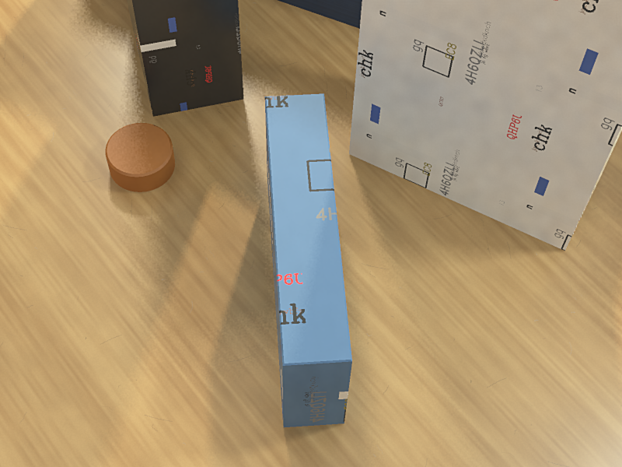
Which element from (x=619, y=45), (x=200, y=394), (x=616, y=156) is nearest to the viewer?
(x=619, y=45)

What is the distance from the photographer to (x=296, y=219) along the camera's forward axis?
55.7 centimetres

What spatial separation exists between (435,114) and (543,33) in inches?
4.21

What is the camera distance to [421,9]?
548 mm

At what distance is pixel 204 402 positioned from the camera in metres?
0.59

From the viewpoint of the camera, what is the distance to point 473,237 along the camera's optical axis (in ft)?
2.15

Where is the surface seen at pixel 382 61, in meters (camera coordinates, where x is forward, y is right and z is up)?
(0.597, 0.042, 0.101)

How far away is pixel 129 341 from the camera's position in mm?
613

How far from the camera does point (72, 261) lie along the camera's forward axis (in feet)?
2.10

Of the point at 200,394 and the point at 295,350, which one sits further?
the point at 200,394

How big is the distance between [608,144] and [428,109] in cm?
11.0

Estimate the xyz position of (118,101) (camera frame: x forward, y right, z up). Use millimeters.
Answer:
(709, -134, 92)

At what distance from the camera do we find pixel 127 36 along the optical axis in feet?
2.43

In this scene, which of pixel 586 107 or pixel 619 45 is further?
pixel 586 107

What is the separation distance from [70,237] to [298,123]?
17.2cm

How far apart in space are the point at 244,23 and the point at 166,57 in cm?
11.2

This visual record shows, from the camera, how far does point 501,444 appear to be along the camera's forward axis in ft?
1.91
